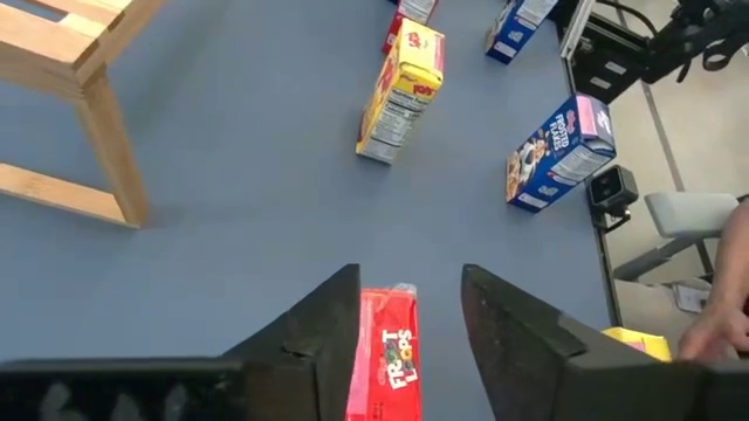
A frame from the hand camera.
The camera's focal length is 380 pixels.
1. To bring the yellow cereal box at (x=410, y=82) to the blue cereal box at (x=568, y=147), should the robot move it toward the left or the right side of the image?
right
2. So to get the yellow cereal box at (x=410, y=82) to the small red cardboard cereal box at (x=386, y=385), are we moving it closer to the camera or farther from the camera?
closer
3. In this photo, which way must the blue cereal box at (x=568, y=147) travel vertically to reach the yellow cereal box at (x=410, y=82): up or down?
up
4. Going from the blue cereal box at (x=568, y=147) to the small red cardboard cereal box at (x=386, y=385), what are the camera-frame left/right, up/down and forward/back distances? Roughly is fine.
left: 18 centimetres / down: 15 centimetres / back: 17 centimetres
